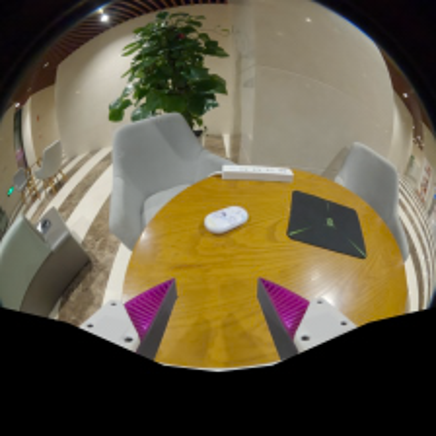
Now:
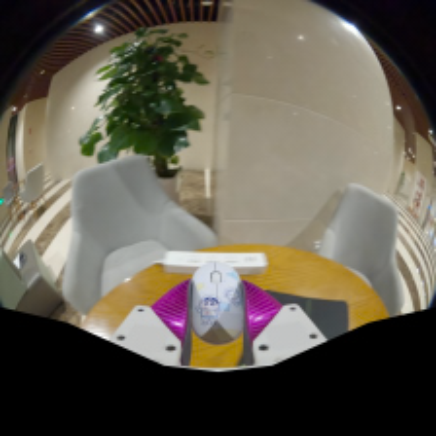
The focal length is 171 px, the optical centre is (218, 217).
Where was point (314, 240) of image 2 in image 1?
hidden
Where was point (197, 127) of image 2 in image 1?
[224, 91]
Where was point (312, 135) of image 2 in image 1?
[320, 100]
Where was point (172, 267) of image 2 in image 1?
[227, 174]
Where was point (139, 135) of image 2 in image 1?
[169, 98]
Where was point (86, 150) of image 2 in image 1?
[114, 116]
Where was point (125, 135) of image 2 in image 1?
[158, 98]
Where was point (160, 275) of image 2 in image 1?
[218, 181]
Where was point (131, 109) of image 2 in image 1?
[161, 77]
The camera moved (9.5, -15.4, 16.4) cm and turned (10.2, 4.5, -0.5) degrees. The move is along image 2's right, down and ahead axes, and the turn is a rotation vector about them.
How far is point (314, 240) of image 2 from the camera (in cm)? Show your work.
Same point in image 1: hidden, so can't triangulate
Estimated depth ~ 103.0 cm
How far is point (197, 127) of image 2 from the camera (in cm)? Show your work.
Same point in image 1: (224, 91)
Lens distortion: too large to triangulate
Estimated depth ~ 96.0 cm
